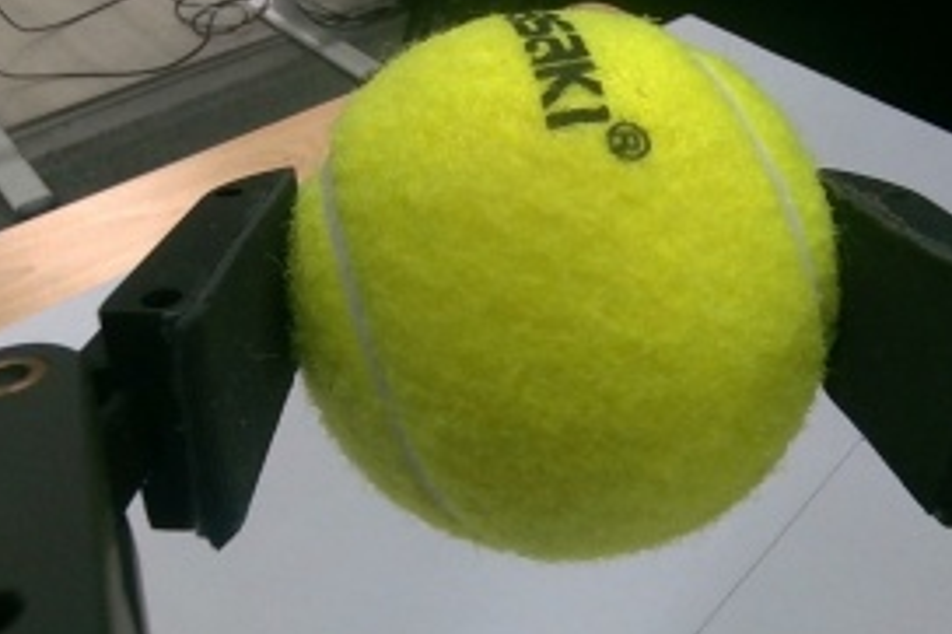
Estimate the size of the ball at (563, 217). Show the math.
Real span ≈ 6.7 cm
Edge pixels: (563, 12), (563, 558)
Span in the image = 558 − 12 = 546 px
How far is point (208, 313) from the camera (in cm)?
7.7
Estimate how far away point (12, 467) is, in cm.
6.2
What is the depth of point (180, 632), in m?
0.25
